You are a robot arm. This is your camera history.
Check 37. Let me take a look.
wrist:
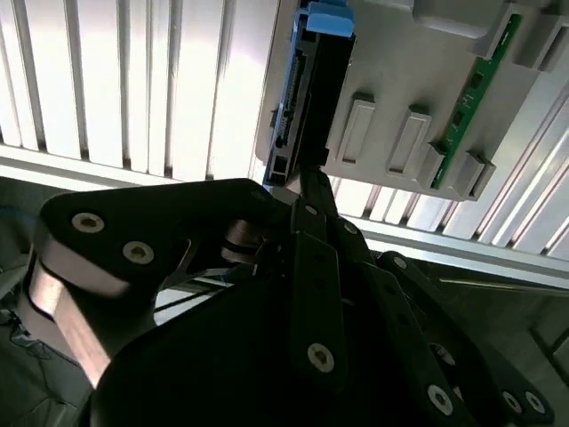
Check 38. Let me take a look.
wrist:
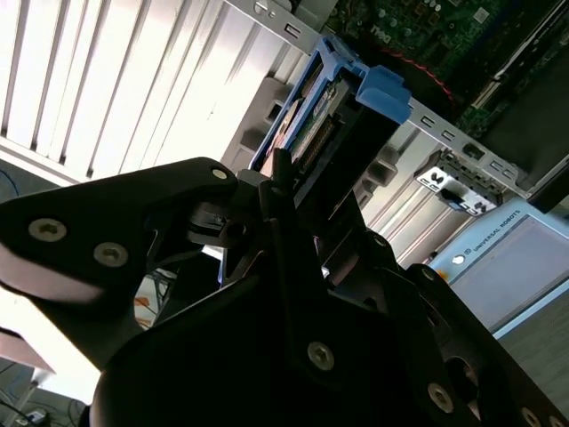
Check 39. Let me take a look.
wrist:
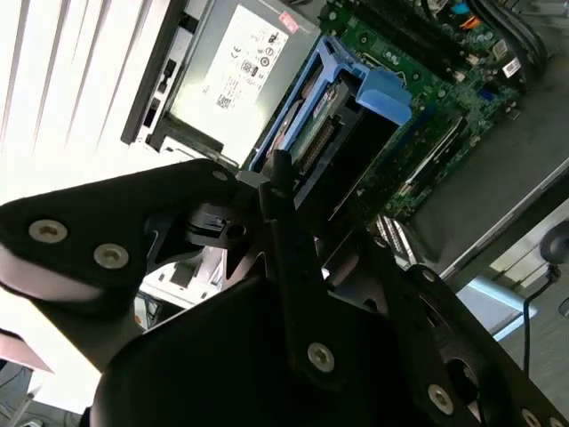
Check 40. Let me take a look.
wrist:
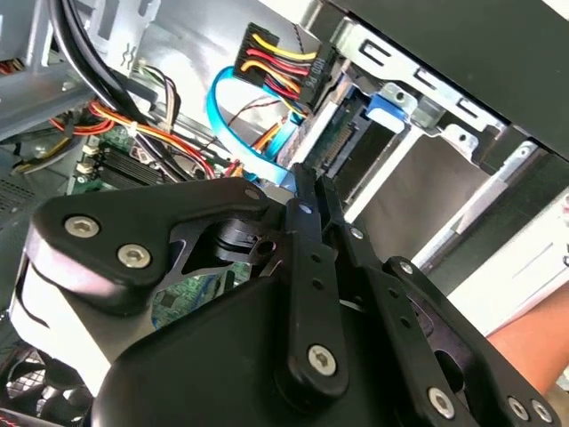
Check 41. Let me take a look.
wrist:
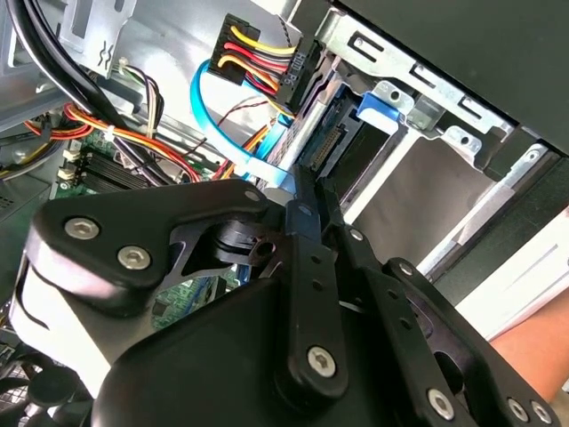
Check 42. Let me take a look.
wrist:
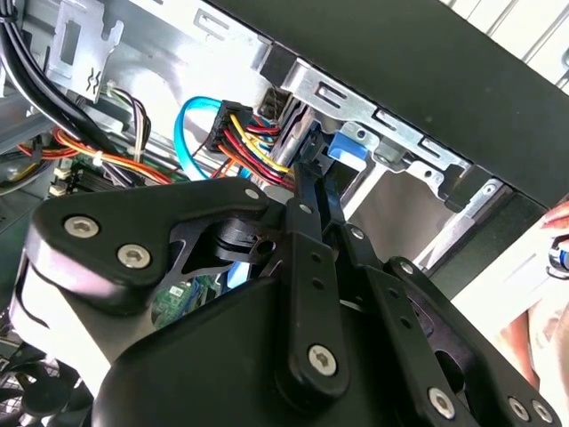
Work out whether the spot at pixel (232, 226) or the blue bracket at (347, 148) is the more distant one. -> the blue bracket at (347, 148)
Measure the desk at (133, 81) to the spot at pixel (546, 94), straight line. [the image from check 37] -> 341 millimeters
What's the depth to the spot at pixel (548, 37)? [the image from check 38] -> 378 millimeters
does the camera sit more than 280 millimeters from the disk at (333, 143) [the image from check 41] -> no
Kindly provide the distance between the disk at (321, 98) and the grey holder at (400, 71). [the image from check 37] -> 163 millimeters
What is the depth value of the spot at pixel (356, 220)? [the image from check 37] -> 358 millimeters
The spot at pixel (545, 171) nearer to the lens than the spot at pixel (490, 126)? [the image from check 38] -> yes
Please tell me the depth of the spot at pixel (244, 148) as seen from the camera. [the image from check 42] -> 155 millimeters
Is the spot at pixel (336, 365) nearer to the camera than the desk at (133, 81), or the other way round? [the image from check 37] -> the spot at pixel (336, 365)
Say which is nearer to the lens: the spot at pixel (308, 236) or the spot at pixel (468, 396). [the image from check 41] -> the spot at pixel (468, 396)
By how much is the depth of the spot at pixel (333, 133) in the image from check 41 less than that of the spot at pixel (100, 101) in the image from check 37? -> 150 millimeters
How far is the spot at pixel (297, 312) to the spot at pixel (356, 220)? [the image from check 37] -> 295 millimeters
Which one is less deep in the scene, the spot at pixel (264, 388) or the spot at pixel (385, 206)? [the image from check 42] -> the spot at pixel (264, 388)
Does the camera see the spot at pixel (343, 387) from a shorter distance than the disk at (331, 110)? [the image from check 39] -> yes
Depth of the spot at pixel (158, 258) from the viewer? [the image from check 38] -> 98 millimeters
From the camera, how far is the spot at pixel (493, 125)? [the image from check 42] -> 127 millimeters
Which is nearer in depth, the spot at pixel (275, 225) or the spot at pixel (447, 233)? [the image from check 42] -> the spot at pixel (275, 225)
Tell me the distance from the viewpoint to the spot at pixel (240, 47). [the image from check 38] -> 412 millimeters
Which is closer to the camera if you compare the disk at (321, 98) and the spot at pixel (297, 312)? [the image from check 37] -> the spot at pixel (297, 312)
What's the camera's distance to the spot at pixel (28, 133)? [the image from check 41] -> 282 millimeters
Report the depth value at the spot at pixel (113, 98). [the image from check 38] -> 448 millimeters
